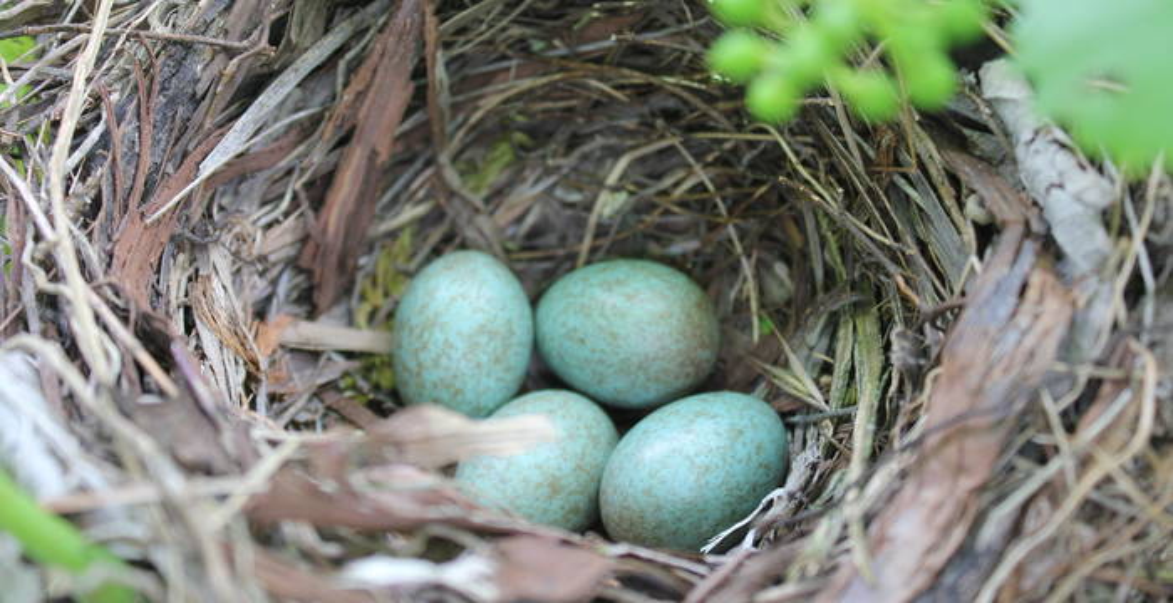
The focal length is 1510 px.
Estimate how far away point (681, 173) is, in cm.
24.5
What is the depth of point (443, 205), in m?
0.25
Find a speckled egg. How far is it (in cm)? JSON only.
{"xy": [629, 332], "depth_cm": 22.8}
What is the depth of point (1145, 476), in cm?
16.9
